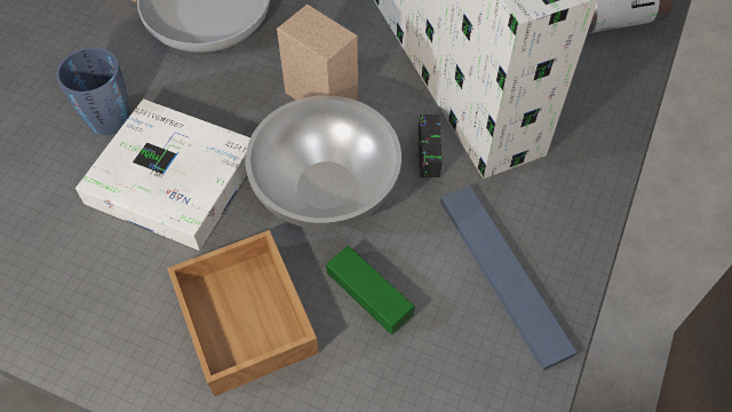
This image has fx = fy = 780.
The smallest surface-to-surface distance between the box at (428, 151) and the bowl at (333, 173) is 0.025 m.
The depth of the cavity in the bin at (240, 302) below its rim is 0.028 m.
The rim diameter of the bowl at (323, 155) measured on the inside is 0.129 m.
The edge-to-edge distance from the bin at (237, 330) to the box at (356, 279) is 0.034 m.
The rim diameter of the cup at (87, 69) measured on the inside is 0.051 m.
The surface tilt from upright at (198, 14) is 90°.
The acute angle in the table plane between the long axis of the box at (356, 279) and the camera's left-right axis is 46°.
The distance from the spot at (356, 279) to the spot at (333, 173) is 0.123 m.
